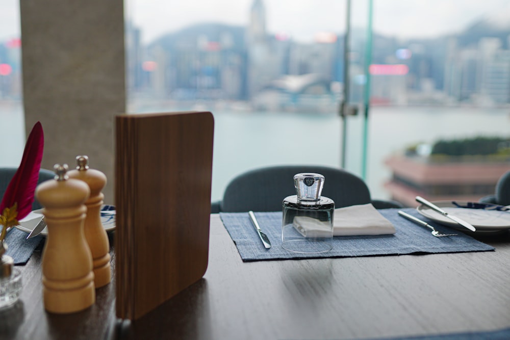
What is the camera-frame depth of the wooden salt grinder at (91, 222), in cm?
81.9
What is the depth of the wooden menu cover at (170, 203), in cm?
75.5
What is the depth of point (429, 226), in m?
1.253
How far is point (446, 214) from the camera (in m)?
1.265
